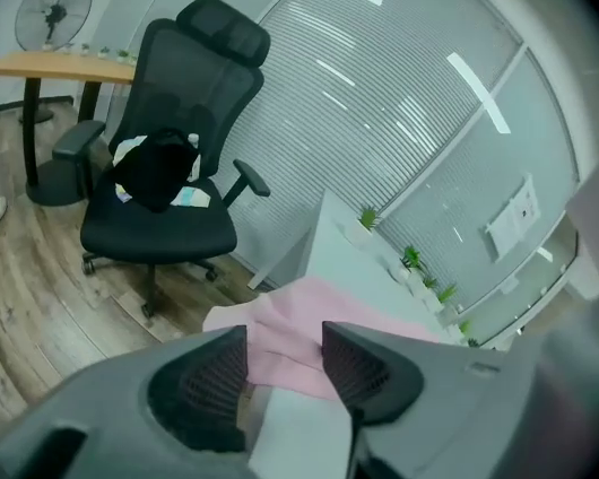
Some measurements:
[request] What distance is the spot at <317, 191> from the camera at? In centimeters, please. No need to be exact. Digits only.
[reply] 83
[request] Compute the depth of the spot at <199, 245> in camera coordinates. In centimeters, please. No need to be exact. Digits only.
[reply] 48
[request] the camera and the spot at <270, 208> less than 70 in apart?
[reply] yep
